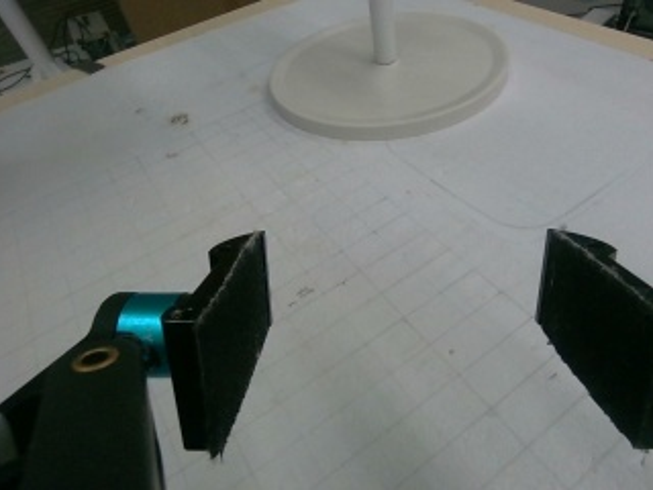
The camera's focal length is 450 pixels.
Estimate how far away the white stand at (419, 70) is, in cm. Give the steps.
Actual size ≈ 20.1 cm
Opposite edges: (274, 70), (505, 70)
Apparent size = 505 − 274 = 231 px
Depth = focal length × actual size ÷ apparent size = 450 × 20.1 ÷ 231 = 39.2 cm
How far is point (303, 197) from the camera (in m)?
0.295
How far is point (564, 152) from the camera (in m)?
0.292
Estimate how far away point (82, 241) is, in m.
0.294
